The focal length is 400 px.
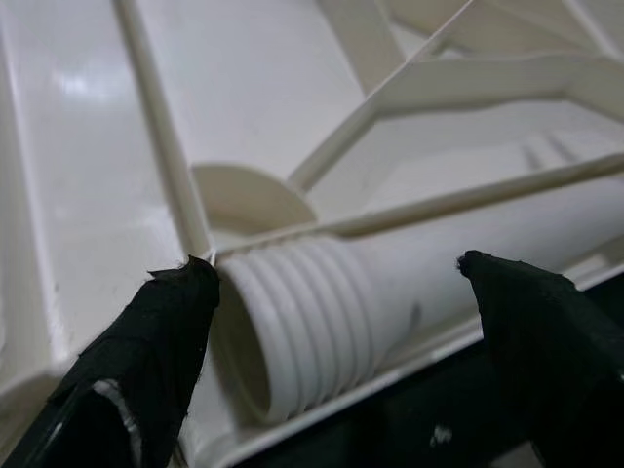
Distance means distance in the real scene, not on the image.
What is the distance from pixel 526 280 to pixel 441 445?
106 mm

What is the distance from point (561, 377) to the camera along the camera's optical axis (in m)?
0.066

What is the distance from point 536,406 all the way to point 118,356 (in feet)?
0.237

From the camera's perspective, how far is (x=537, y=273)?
0.259 ft

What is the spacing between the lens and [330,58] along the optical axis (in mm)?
221

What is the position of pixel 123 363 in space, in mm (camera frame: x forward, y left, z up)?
(60, 30, -20)

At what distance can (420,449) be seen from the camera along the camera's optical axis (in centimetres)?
15.0

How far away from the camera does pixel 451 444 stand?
15.6 centimetres

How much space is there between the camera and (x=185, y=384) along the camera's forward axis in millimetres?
77

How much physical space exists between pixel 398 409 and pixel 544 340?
0.096 metres

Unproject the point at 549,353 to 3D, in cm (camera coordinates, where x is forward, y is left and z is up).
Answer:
(6.8, -4.1, -2.1)

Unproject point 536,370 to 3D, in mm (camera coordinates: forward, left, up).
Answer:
(71, -40, -25)

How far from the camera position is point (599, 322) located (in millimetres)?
65

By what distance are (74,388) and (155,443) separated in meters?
0.018

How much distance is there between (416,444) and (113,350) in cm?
12.9

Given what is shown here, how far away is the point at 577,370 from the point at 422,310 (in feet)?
0.218

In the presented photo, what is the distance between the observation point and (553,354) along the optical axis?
6.8 cm

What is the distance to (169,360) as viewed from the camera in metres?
0.070
